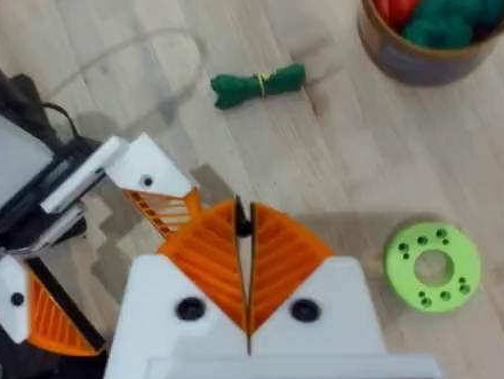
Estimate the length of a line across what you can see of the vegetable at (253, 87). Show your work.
Actual size ≈ 9.5 cm
Endpoints: (215, 93), (304, 80)
Apparent size = sqrt((304 - 215)^2 + (93 - 80)^2) = 90 px
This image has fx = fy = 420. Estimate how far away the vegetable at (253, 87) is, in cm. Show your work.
Depth = focal length * actual size / apparent size = 420 * 9.5 / 90 = 44.3 cm
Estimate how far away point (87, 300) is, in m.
0.483
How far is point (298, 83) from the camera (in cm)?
43.8
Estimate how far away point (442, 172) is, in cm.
43.2
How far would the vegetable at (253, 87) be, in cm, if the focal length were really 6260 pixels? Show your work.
Depth = focal length * actual size / apparent size = 6260 * 9.5 / 90 = 660.8 cm
